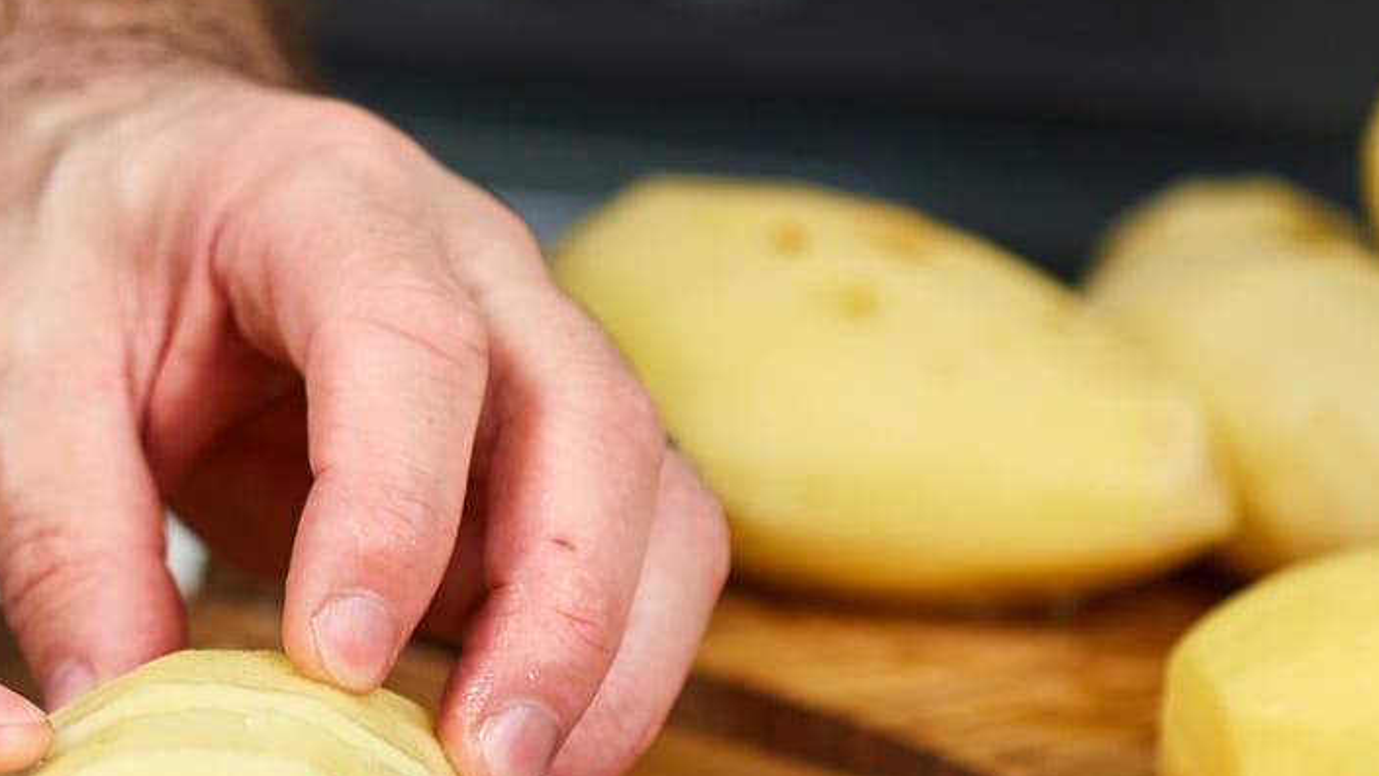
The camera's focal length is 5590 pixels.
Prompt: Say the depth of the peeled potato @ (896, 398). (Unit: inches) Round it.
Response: 37

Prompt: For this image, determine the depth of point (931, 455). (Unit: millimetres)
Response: 931

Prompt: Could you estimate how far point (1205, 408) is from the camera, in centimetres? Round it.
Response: 96

